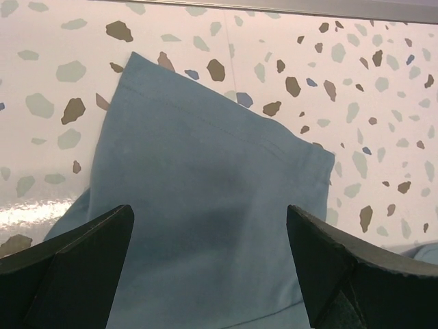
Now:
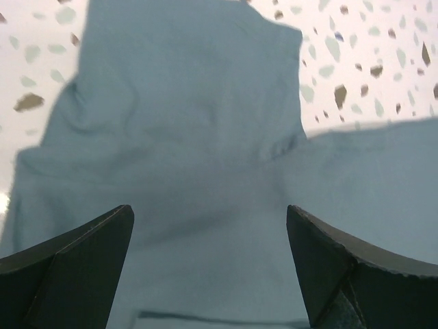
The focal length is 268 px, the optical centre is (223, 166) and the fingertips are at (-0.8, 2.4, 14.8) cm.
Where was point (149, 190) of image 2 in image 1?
out of view
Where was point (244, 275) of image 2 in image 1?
out of view
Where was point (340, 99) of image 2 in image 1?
[365, 221]
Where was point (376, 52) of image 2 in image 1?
[404, 166]
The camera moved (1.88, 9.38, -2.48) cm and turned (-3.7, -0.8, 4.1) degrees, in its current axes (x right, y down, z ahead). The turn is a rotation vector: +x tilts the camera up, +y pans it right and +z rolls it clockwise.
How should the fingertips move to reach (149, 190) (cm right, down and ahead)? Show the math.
Same point in image 1: out of view, so can't triangulate
Depth by eye: about 21.2 cm
Right of the camera = (x - centre x) * depth / focal length = (149 - 223) * 21.2 / 268 = -5.9 cm
Down from the camera = (y - centre y) * depth / focal length = (190 - 166) * 21.2 / 268 = 1.9 cm
Offset = (right, down, depth) - fingertips = (-5.9, 1.9, 21.2) - (-0.8, 2.4, 14.8) = (-5.1, -0.5, 6.4) cm
Would closing now pinch that exact spot? no
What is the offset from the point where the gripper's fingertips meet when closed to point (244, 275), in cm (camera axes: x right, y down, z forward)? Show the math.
Same point in image 1: out of view, so can't triangulate
Depth by eye: about 22.9 cm
Right of the camera = (x - centre x) * depth / focal length = (244 - 223) * 22.9 / 268 = 1.8 cm
Down from the camera = (y - centre y) * depth / focal length = (275 - 166) * 22.9 / 268 = 9.3 cm
Offset = (right, down, depth) - fingertips = (1.8, 9.3, 22.9) - (-0.8, 2.4, 14.8) = (2.6, 6.9, 8.1) cm
Would closing now pinch that exact spot? no
